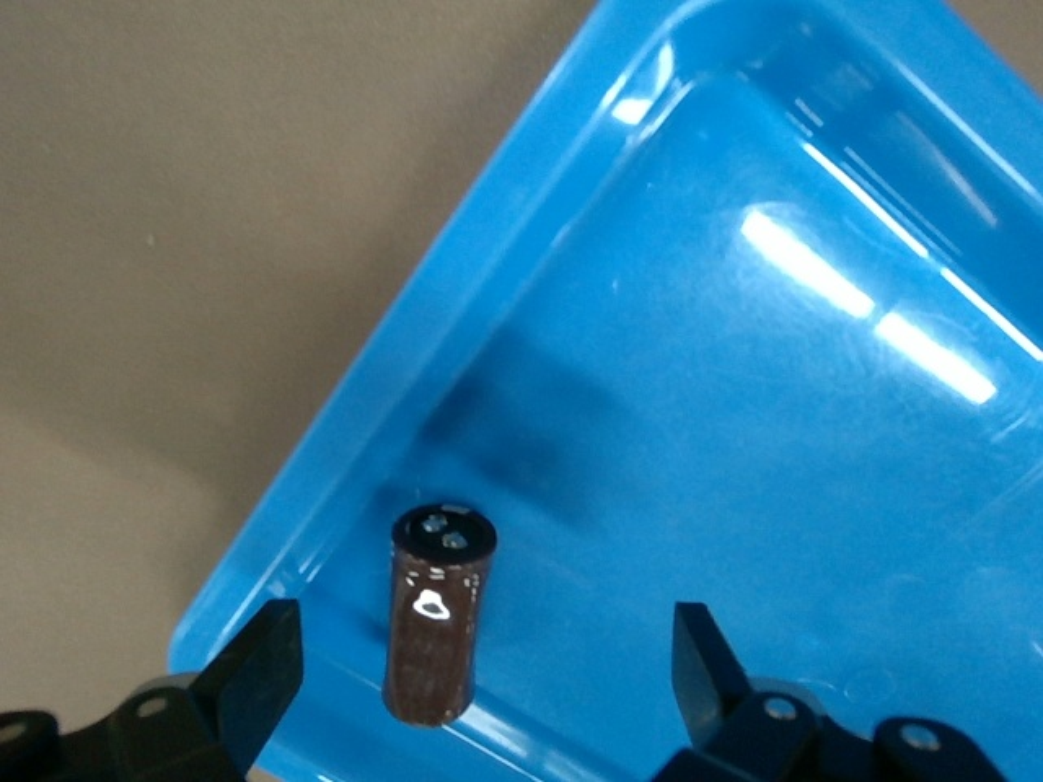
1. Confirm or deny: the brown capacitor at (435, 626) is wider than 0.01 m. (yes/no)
yes
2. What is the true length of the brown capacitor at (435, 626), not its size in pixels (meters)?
0.065 m
